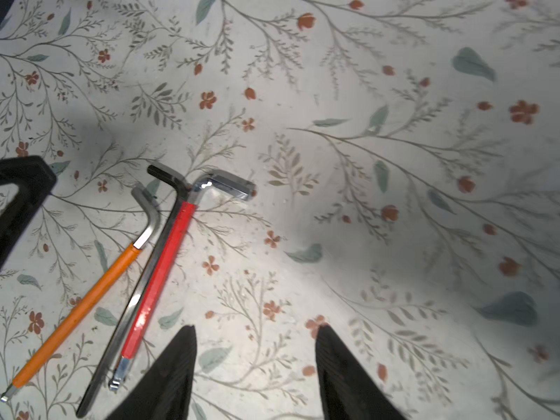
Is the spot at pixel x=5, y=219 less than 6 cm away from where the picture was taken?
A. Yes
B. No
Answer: B. No
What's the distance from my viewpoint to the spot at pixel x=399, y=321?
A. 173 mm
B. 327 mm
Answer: A. 173 mm
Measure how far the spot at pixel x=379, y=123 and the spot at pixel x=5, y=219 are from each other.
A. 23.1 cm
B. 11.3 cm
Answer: A. 23.1 cm
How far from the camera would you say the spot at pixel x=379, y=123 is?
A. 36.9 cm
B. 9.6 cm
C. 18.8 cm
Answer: C. 18.8 cm
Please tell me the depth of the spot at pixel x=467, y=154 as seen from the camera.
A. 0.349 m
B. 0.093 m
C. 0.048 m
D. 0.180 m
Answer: D. 0.180 m
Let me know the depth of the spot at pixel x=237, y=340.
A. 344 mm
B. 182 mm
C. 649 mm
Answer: B. 182 mm
